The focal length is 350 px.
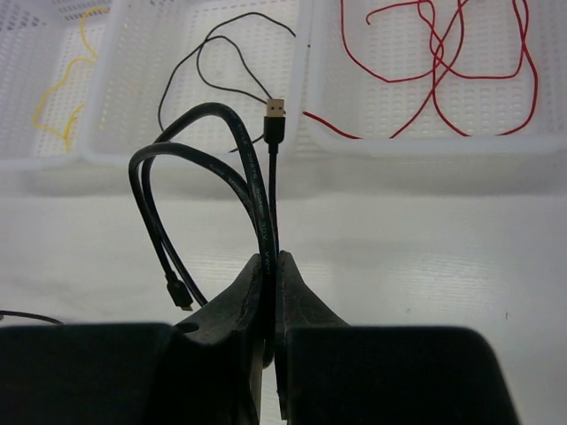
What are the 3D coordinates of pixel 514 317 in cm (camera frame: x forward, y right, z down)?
(33.5, 22.1, 9.9)

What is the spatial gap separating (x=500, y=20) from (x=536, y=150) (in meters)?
0.227

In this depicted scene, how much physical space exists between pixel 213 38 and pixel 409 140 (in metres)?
0.363

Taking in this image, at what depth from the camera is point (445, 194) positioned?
15.01 inches

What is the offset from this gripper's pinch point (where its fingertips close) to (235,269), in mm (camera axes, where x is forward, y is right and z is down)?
(277, -56, 47)

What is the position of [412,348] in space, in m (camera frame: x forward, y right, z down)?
(0.032, 0.012, 0.012)

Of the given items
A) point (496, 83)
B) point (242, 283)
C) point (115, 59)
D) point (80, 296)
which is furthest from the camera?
point (80, 296)

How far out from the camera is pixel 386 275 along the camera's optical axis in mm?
376

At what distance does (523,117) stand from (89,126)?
1.603 feet

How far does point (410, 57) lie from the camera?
42.6 cm

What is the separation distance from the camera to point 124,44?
17.73 inches

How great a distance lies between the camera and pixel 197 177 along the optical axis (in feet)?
1.556

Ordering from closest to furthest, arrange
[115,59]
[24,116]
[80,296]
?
[115,59] < [80,296] < [24,116]

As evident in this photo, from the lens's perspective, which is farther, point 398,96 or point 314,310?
point 398,96

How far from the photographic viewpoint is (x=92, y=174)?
0.527 meters

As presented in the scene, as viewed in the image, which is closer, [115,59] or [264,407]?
[264,407]

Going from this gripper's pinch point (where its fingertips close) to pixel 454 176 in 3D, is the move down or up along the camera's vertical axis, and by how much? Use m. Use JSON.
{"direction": "up", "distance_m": 0.061}

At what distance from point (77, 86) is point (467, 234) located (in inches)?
24.67

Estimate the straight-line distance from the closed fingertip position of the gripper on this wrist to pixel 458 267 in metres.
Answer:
0.281

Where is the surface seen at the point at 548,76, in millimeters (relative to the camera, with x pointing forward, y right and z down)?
(367, 279, -147)

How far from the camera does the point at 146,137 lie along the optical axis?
0.487 meters

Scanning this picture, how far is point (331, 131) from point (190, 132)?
0.770 ft

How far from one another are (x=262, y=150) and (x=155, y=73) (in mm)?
208

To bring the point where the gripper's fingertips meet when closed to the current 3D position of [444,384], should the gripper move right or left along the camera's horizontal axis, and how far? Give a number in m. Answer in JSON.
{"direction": "right", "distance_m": 0.019}

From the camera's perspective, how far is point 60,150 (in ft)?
1.811

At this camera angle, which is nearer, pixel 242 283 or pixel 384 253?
pixel 242 283

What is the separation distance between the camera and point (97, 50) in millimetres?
592
